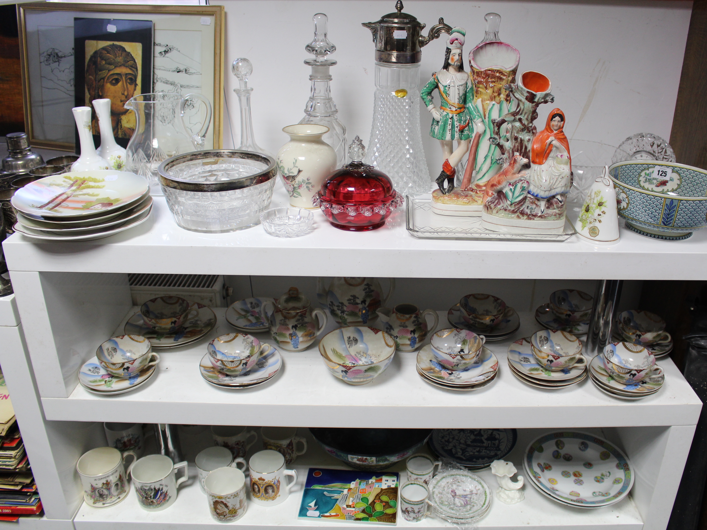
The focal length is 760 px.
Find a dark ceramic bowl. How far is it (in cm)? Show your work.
Position in the image: (369, 446)
Endpoints: (316, 441), (422, 444)
Size in the image = √((422 − 316)² + (444 − 441)²) = 106 px
Physical size ≈ 20.2 cm
Distance from the camera = focal length × physical size / size in the image = 760 × 20.2 / 106 = 144.8 cm
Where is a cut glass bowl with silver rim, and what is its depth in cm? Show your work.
Position in the image: (218, 188)
Endpoints: (162, 191), (273, 186)
Size in the image = √((273 − 162)² + (191 − 186)²) = 111 px
Physical size ≈ 17.1 cm
Distance from the camera = focal length × physical size / size in the image = 760 × 17.1 / 111 = 117.1 cm
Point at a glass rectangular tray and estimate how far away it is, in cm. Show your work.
Position in the image: (461, 225)
Endpoints: (406, 216), (566, 240)
Size in the image = √((566 − 406)² + (240 − 216)²) = 162 px
Physical size ≈ 25.3 cm
Distance from the camera = focal length × physical size / size in the image = 760 × 25.3 / 162 = 118.7 cm
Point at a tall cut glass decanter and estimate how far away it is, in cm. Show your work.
Position in the image: (400, 99)
Endpoints: (398, 1), (400, 192)
Size in the image = √((400 − 398)² + (192 − 1)²) = 191 px
Physical size ≈ 32.6 cm
Distance from the camera = focal length × physical size / size in the image = 760 × 32.6 / 191 = 129.7 cm
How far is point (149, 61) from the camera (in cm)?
138.2
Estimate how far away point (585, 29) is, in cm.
136.8
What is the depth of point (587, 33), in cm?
137.1
